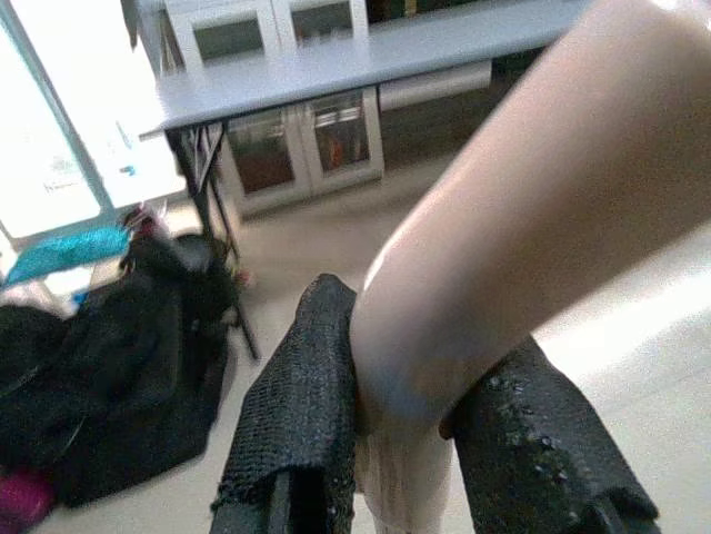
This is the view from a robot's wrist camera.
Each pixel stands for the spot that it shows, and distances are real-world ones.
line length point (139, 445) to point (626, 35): 107.8 cm
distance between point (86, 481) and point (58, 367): 24.6 cm
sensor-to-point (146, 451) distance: 94.3 cm
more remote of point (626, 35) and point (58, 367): point (58, 367)
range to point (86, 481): 93.1 cm
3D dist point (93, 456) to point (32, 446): 11.5 cm
